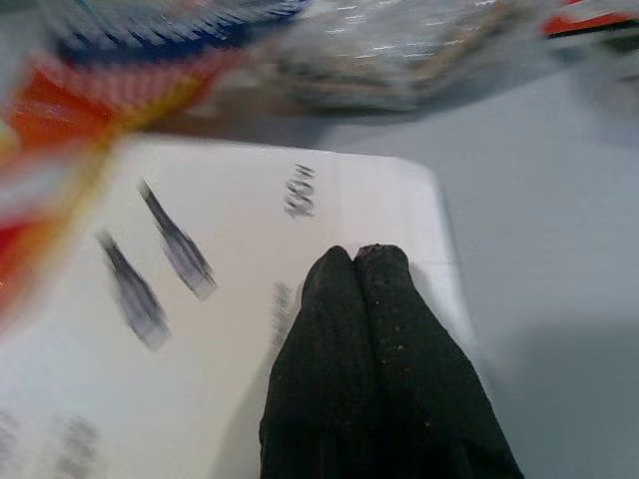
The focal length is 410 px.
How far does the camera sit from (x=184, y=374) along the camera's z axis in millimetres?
91

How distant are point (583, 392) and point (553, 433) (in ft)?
0.043

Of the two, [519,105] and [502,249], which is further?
[519,105]

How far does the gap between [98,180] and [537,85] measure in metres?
0.189

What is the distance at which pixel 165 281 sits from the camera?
4.27 inches

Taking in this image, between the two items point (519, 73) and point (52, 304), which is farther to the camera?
point (519, 73)

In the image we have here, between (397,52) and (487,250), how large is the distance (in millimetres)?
98

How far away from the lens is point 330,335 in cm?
6.6

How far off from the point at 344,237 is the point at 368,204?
0.052 feet

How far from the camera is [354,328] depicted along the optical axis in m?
0.068

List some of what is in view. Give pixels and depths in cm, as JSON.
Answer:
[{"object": "white printed sheet", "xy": [241, 299], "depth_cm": 10.5}]

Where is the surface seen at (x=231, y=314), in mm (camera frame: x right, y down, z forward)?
(-23, 19, 101)

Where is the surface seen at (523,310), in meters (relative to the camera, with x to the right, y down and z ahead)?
(0.054, 0.019, 0.108)

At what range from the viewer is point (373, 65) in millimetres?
171

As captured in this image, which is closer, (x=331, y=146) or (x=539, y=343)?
(x=539, y=343)

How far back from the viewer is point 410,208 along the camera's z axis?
0.430ft

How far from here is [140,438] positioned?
0.271 feet

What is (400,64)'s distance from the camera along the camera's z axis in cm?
17.3
